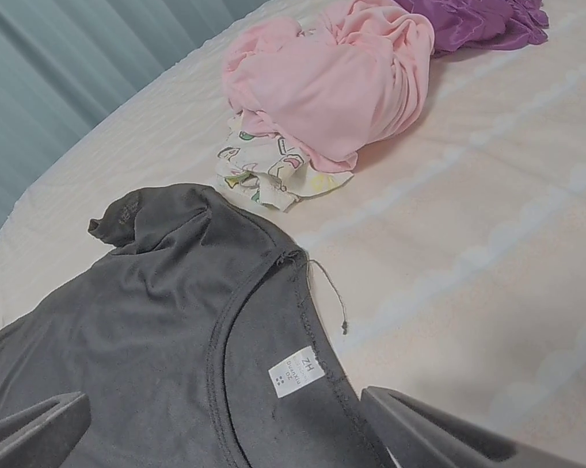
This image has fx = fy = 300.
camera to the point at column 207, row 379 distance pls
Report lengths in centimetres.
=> About 18.5 cm.
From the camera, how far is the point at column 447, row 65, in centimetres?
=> Maybe 30.3 cm.
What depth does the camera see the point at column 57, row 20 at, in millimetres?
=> 906 mm, roughly.
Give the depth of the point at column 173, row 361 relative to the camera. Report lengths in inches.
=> I'd say 8.0 in.
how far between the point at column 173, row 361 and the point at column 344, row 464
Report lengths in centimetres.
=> Around 14.2 cm, point to point.
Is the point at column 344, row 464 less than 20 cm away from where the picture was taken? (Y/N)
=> Y
